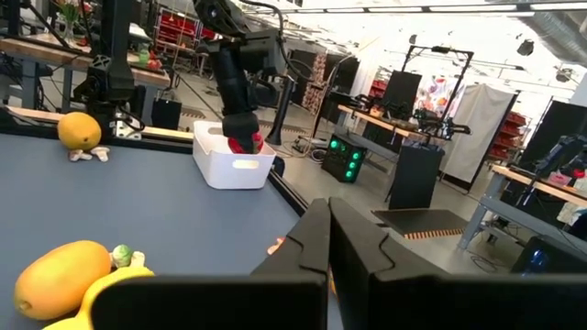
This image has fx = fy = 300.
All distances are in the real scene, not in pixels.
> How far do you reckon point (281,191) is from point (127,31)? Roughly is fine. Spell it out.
Forty-five centimetres
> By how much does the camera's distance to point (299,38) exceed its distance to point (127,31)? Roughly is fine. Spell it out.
Four hundred seventy-eight centimetres
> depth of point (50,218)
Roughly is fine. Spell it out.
Thirty-eight centimetres
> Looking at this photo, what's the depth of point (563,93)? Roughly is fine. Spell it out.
Four hundred fifty-eight centimetres
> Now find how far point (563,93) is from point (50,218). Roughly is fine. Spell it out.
Six hundred twenty-seven centimetres
